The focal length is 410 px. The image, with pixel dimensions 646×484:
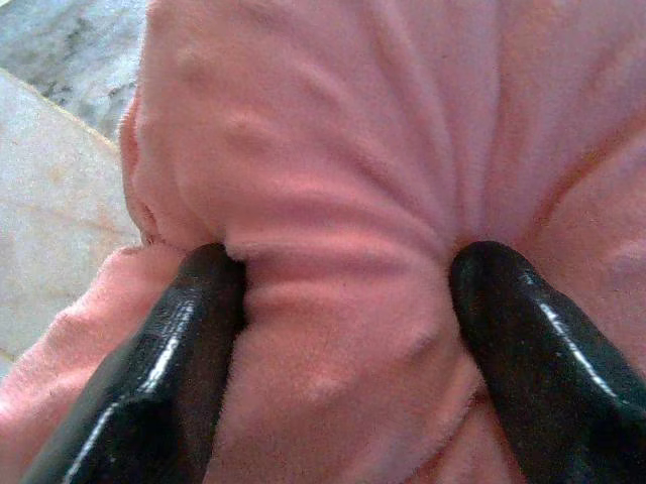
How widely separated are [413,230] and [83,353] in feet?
0.239

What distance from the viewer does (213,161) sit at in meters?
0.083

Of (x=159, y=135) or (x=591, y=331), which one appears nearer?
(x=591, y=331)

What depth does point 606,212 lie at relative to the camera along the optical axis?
8.6 cm

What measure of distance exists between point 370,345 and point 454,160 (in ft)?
0.150

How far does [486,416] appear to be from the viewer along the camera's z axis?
0.267 feet

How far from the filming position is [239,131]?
0.079 meters

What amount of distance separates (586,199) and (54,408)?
115mm

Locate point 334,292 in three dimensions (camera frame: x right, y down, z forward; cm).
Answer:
(0.2, 1.0, 7.5)

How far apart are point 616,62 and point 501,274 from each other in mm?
49

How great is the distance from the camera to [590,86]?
8.5 centimetres

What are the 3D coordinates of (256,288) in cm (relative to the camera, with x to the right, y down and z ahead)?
(-1.4, 1.0, 8.4)

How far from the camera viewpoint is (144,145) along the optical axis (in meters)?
0.094

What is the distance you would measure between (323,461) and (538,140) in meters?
0.079

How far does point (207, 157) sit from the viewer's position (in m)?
0.083

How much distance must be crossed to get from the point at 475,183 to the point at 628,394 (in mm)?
51

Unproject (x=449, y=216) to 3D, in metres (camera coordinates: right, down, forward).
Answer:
(0.028, -0.005, 0.094)

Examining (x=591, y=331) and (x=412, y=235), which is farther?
(x=412, y=235)

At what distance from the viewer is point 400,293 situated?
0.254 feet

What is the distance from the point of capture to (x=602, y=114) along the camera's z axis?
8.6 cm
